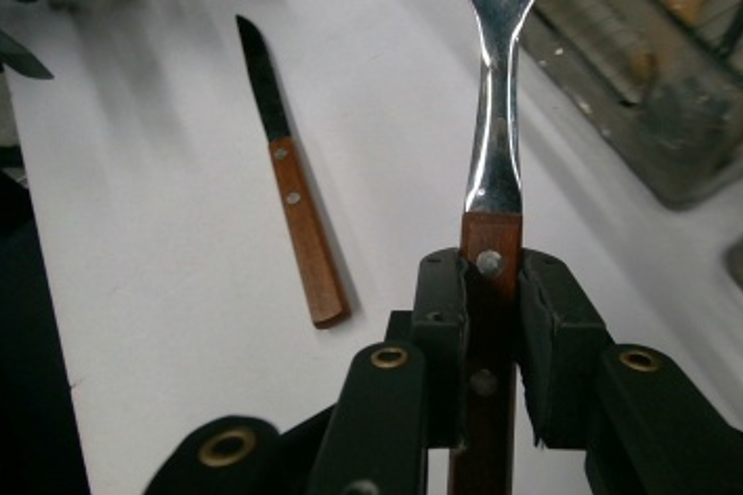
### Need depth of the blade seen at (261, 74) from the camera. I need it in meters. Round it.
0.25 m, roughly.

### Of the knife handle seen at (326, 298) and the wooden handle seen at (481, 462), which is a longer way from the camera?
The knife handle lies farther out.

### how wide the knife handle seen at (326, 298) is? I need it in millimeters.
roughly 15 mm

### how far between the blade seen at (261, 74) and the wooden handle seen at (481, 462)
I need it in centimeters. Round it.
My estimate is 23 cm.

